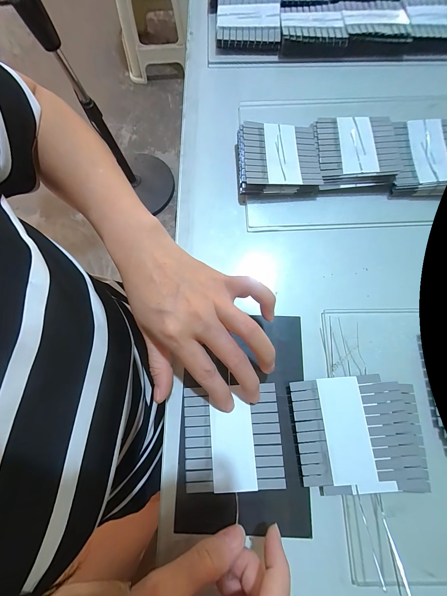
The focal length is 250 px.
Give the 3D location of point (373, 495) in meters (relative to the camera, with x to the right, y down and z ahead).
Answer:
(0.117, 0.154, 0.192)

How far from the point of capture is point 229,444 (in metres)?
0.20

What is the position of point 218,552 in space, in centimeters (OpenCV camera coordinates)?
(-0.3, 16.1, 15.6)

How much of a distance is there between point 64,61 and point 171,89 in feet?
2.48

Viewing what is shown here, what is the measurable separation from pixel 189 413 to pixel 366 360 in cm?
16.3

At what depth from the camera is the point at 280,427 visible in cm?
20.8

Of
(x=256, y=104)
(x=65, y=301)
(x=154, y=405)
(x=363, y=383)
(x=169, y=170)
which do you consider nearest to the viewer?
(x=65, y=301)

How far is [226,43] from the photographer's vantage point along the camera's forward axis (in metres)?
0.31

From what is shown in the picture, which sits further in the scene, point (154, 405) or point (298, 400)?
point (154, 405)

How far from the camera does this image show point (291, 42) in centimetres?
30.0

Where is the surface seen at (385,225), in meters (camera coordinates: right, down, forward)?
(0.169, -0.075, 0.256)

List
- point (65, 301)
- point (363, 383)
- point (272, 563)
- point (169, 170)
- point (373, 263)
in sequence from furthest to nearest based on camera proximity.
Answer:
point (169, 170) → point (373, 263) → point (363, 383) → point (65, 301) → point (272, 563)

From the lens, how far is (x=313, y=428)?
0.20m

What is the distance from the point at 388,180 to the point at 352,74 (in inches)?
7.20

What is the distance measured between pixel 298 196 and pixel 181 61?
1.36m

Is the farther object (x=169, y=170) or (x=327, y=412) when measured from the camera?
(x=169, y=170)

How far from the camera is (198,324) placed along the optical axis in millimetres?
181

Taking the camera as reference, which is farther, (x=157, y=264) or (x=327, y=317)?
(x=327, y=317)

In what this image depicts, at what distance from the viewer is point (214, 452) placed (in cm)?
20.3

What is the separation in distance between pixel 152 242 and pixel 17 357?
0.12 m

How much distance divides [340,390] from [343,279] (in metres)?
0.10

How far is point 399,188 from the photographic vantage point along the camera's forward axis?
10.08 inches

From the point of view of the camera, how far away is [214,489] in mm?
196
